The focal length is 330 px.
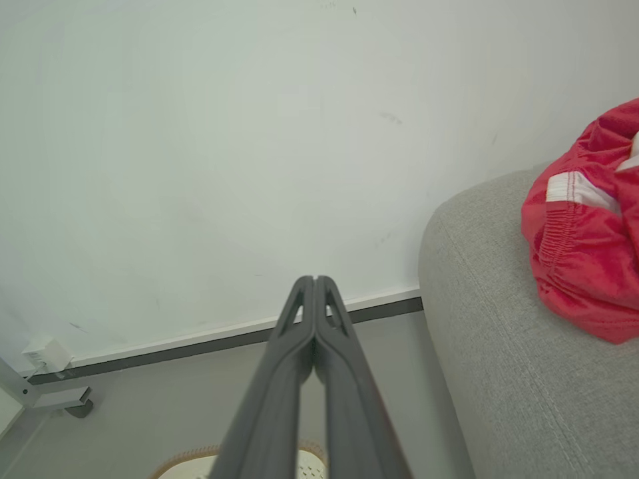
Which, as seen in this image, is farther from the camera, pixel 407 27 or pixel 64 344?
pixel 64 344

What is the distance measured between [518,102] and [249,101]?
437 mm

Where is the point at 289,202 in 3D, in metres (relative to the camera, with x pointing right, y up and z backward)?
(-0.061, 0.071, -0.640)

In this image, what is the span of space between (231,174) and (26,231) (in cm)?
50.7

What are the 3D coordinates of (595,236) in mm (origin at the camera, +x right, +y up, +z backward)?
(182, 2, -210)

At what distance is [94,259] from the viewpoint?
0.73 metres

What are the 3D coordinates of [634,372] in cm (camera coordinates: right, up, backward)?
(19.1, -8.0, -18.2)

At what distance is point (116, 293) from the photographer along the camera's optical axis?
2.554ft

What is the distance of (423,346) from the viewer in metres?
0.66

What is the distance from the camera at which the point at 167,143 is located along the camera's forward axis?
1.964 feet

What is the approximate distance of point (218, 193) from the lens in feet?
2.10

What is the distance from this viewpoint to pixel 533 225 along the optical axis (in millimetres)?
265

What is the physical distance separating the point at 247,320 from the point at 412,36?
67.0 cm

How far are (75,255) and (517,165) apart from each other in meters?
0.93

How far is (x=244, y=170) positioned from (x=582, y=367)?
0.56 metres

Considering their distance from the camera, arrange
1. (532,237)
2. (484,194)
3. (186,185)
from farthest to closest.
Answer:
(186,185) > (484,194) > (532,237)

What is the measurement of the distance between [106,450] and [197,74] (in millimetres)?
806

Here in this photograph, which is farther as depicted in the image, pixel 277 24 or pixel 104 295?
pixel 104 295

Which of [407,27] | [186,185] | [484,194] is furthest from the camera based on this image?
[186,185]

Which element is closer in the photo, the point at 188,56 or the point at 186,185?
the point at 188,56

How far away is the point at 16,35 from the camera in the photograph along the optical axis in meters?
0.53

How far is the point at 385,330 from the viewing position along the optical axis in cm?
73.6

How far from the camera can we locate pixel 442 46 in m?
0.50
